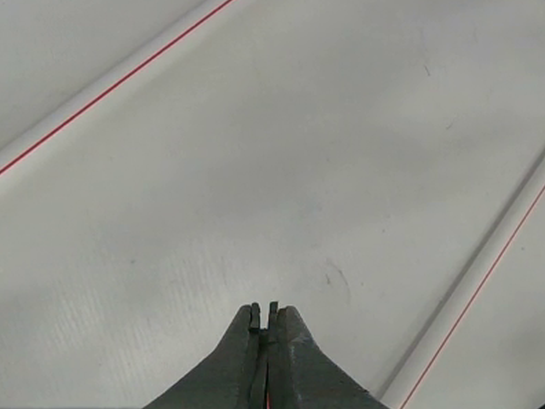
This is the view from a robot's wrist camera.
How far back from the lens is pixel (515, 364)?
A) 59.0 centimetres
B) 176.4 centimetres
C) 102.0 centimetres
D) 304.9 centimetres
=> A) 59.0 centimetres
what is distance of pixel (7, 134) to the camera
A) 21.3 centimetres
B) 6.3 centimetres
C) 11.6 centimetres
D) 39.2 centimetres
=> D) 39.2 centimetres
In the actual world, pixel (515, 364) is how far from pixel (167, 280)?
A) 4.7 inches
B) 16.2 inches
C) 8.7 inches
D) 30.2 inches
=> B) 16.2 inches
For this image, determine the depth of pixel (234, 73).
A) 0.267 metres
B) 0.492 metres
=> B) 0.492 metres
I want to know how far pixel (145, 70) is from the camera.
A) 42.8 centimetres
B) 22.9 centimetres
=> A) 42.8 centimetres
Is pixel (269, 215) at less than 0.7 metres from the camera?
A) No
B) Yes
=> B) Yes
